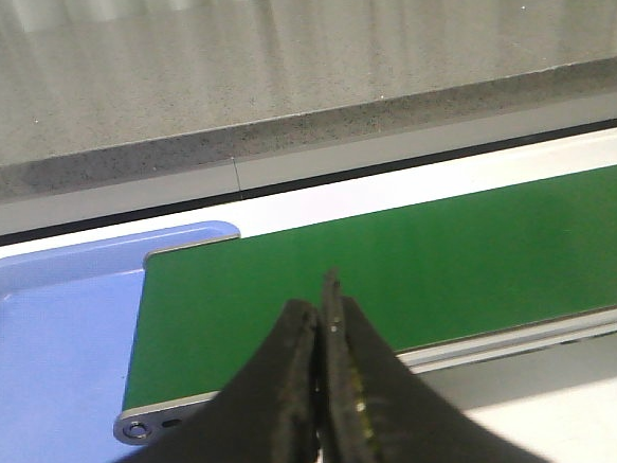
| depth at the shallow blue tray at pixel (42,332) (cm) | 46.7 |
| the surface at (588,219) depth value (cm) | 39.8 |
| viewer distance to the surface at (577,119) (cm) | 63.9 |
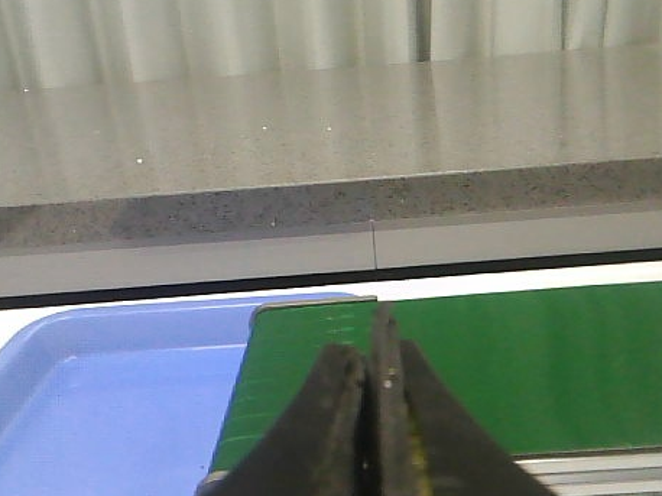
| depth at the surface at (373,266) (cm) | 63.4 |
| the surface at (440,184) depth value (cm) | 59.2 |
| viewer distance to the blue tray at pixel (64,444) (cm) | 45.1 |
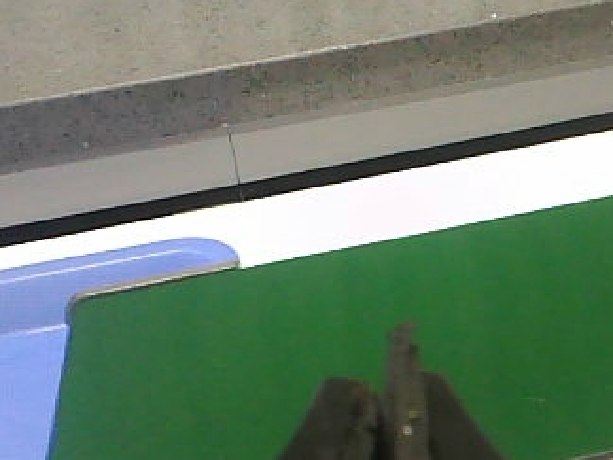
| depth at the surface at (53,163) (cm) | 58.9 |
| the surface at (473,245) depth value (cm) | 42.1 |
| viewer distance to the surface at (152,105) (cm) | 57.2 |
